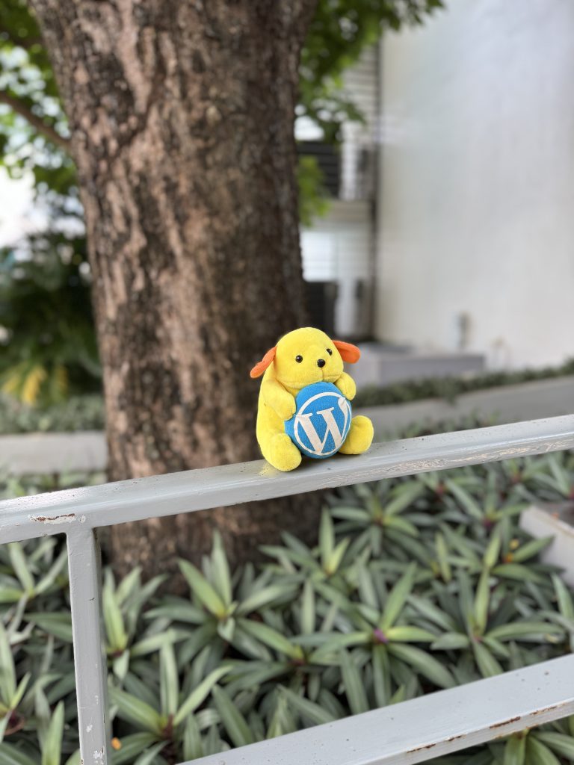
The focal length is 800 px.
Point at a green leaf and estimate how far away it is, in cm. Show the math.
Pixel: (221, 570)
Edges: (215, 532), (227, 606)
Size in pixels = sqrt((227 - 215)^2 + (606 - 532)^2) = 75 px
Actual size ≈ 14.0 cm
Depth = focal length * actual size / size in pixels = 800 * 14.0 / 75 = 149.3 cm
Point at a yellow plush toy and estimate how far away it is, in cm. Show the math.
Pixel: (303, 386)
Edges: (306, 326), (311, 455)
Size in pixels = sqrt((311 - 306)^2 + (455 - 326)^2) = 129 px
Actual size ≈ 14.8 cm
Depth = focal length * actual size / size in pixels = 800 * 14.8 / 129 = 91.8 cm
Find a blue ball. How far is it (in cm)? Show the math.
Pixel: (319, 420)
Edges: (312, 456), (326, 382)
Size in pixels = sqrt((326 - 312)^2 + (456 - 382)^2) = 75 px
Actual size ≈ 8.5 cm
Depth = focal length * actual size / size in pixels = 800 * 8.5 / 75 = 90.7 cm
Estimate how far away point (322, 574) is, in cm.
151.3
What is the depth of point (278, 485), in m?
0.859
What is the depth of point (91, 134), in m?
1.450
